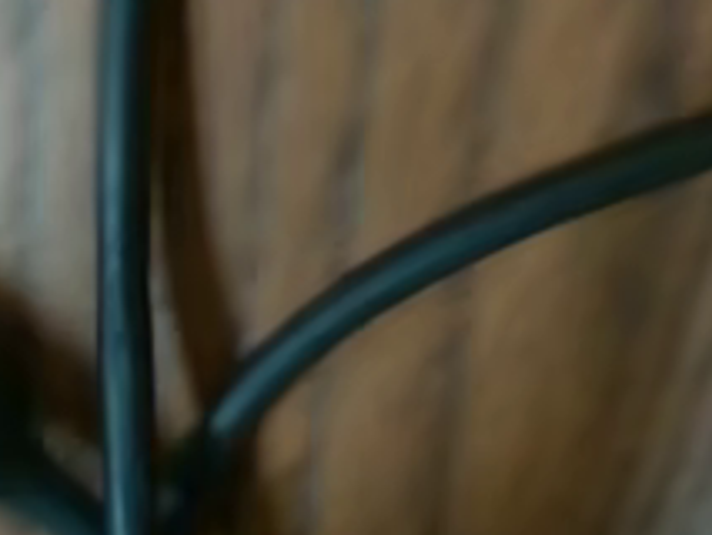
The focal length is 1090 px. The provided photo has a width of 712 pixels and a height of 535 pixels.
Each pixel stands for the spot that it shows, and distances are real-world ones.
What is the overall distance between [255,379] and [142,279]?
0.041 ft

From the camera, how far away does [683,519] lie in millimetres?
94

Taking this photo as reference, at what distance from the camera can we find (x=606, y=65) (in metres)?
0.083

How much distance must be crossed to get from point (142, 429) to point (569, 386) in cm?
3.4

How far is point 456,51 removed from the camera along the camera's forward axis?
0.271ft

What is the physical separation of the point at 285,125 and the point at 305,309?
0.56 inches

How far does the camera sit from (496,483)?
0.303 feet

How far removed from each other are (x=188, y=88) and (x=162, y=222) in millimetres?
10

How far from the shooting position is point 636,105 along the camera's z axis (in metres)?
0.084

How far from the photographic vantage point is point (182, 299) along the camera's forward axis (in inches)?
3.42

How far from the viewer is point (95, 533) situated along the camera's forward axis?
9.0 cm

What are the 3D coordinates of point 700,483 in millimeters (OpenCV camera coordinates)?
(27, 18, 93)

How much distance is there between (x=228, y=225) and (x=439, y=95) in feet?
0.060

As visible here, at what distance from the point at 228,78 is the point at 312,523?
0.038m

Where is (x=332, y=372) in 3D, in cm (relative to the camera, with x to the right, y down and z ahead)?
(-0.2, 0.9, 8.9)

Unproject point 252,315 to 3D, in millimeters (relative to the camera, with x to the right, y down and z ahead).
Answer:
(-8, 4, 88)

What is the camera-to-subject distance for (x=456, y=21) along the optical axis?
0.270ft

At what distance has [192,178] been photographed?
0.277ft
